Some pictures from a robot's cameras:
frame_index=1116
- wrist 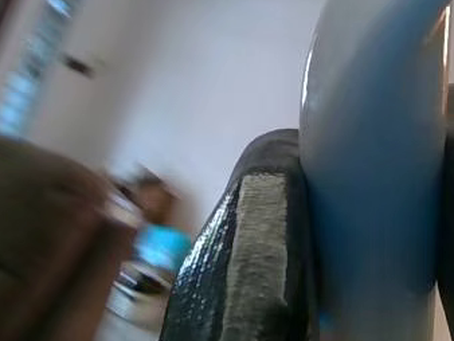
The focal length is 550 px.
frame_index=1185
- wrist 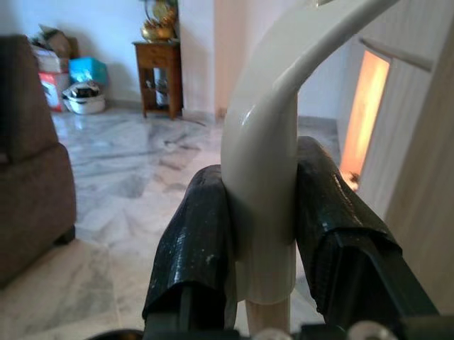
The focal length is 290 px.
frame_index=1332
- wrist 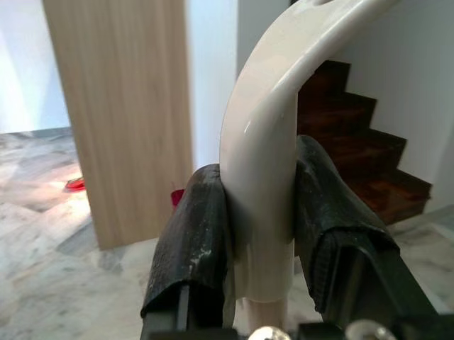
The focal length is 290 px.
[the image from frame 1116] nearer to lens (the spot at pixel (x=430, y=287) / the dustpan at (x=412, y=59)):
dustpan at (x=412, y=59)
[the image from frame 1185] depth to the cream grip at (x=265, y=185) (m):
0.07
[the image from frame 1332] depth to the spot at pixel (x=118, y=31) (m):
0.98
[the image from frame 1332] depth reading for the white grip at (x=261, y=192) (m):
0.07
